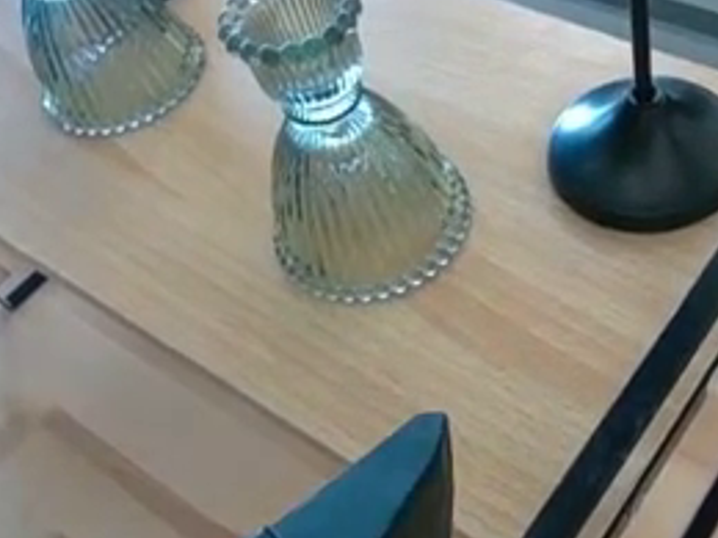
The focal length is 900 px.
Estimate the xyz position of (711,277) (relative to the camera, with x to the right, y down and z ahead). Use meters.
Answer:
(0.097, 0.002, 0.235)

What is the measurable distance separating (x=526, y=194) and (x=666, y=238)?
5.3cm

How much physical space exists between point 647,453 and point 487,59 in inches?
7.40

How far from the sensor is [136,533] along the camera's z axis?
1.465 feet

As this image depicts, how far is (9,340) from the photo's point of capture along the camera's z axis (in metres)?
0.546

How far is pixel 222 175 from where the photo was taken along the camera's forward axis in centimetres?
35.8

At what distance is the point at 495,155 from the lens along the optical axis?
1.068 ft

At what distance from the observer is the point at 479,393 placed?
10.55 inches

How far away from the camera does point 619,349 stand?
26.3 cm

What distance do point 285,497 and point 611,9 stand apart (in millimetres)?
1736

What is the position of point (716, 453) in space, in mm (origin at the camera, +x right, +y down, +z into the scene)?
(162, 84, 383)

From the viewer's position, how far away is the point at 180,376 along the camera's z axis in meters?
0.497

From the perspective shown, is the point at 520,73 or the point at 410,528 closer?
the point at 410,528

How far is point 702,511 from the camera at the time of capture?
1.212ft

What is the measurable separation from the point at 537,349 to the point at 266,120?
157 mm

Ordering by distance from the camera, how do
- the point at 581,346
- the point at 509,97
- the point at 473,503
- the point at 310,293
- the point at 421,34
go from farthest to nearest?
1. the point at 421,34
2. the point at 509,97
3. the point at 310,293
4. the point at 581,346
5. the point at 473,503

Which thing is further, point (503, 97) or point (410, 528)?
point (503, 97)

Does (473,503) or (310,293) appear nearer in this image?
(473,503)

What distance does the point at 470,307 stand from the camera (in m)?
0.288

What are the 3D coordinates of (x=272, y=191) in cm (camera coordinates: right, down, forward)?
(-2.7, -2.6, 31.6)

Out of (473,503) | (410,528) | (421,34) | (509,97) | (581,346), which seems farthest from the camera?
(421,34)

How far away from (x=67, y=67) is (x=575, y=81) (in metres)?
0.198

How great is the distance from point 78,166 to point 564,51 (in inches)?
7.71
